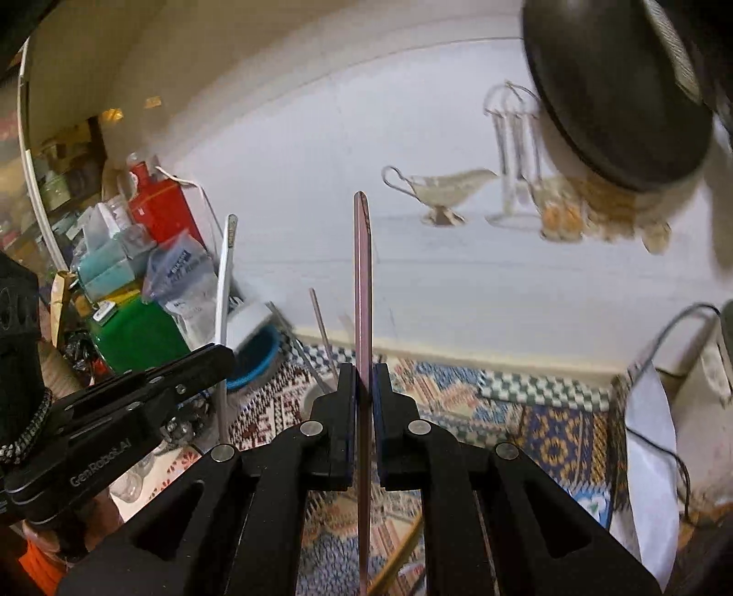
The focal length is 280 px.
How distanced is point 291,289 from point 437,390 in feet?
1.04

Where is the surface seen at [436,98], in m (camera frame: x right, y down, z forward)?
(0.080, -0.212, 0.229)

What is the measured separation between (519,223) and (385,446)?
295mm

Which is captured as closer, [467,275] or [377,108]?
[377,108]

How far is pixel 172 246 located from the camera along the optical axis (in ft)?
1.49

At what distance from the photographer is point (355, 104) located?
26.7 centimetres

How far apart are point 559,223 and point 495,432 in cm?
28.8

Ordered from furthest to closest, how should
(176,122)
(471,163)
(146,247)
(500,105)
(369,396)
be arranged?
(146,247)
(176,122)
(471,163)
(500,105)
(369,396)

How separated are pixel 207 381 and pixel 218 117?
1.428 feet

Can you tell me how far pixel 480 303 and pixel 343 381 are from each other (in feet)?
1.02

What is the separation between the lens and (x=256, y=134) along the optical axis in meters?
0.34

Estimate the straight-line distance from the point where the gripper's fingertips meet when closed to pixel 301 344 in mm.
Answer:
456

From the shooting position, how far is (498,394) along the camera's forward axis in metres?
0.38

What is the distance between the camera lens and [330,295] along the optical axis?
0.48 meters

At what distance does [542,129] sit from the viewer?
198 mm

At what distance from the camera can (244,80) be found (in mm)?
287

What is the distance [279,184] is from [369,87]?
0.20 m

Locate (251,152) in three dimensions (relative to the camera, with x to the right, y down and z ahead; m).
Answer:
(-0.167, -0.231, 0.367)

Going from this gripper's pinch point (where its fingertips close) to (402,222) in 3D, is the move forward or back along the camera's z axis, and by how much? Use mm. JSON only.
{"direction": "forward", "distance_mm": 213}

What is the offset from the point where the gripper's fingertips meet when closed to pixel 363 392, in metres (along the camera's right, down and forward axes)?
(0.000, -0.001, -0.020)

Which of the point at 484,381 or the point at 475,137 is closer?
the point at 475,137

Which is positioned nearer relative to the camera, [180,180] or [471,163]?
[471,163]

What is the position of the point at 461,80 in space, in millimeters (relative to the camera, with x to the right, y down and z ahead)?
(102, -224, 204)

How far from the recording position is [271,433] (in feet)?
1.40

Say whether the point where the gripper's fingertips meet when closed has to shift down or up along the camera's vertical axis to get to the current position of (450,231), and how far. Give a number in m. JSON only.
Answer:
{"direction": "up", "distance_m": 0.123}

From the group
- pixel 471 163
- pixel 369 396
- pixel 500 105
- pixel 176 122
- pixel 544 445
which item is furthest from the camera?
pixel 176 122

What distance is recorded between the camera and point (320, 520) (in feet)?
0.95
